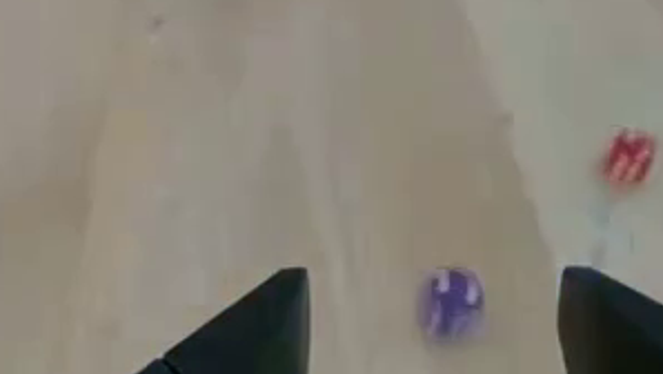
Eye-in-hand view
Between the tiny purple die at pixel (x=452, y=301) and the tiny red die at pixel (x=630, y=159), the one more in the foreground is the tiny purple die.
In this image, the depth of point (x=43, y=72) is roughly 25 centimetres.
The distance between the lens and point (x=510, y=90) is 27 centimetres.
